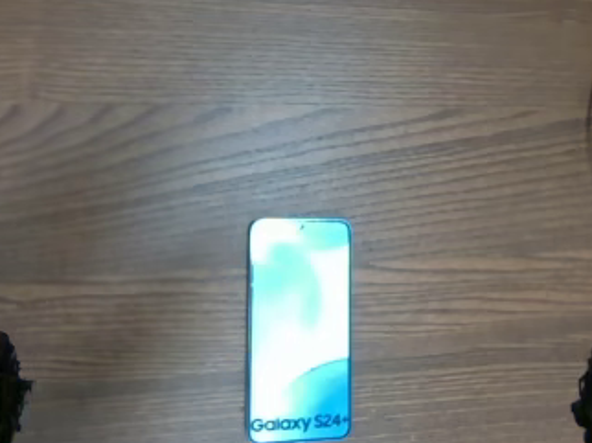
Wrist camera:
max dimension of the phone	6 inches.
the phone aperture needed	3 inches.
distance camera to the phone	17 inches.
